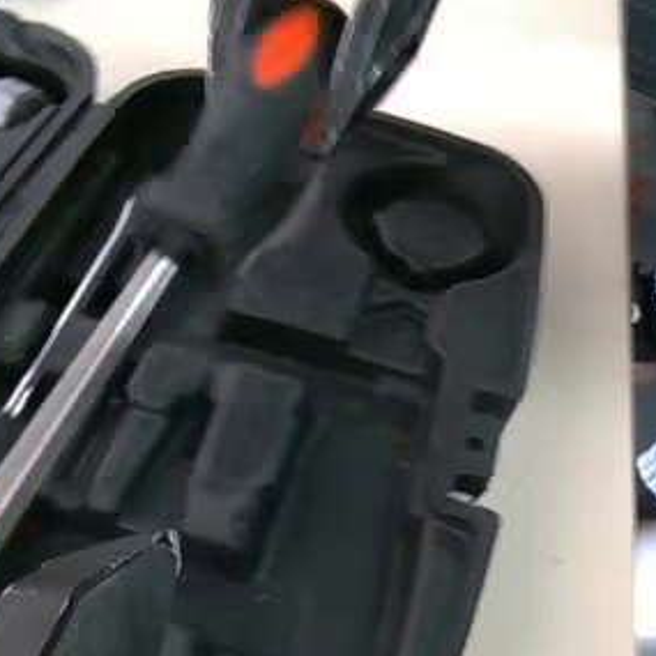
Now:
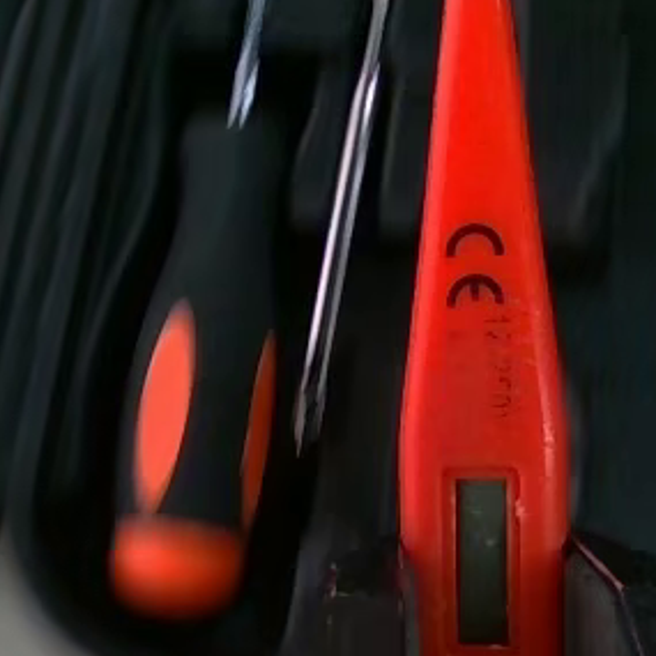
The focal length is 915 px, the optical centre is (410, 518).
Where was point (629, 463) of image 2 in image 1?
out of view
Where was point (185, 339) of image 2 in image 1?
out of view
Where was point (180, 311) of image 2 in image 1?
out of view
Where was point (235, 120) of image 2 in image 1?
out of view
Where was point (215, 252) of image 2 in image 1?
out of view
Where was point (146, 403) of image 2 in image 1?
out of view
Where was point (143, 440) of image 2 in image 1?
out of view
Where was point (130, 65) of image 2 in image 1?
out of view
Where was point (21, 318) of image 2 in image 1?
out of view
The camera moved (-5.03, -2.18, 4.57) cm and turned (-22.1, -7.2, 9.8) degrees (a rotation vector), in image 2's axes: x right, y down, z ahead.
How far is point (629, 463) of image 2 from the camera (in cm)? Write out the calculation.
Match in image 1: out of view, so can't triangulate
Depth by eye ≈ 15.8 cm
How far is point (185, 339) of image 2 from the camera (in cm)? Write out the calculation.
Match in image 1: out of view, so can't triangulate
Depth by eye ≈ 14.5 cm
